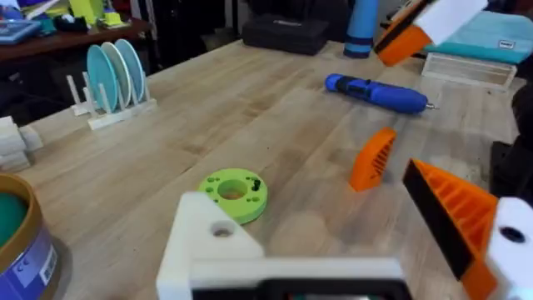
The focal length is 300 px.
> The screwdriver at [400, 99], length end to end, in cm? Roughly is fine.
24 centimeters
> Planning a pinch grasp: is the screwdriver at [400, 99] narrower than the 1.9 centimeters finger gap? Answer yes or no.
no
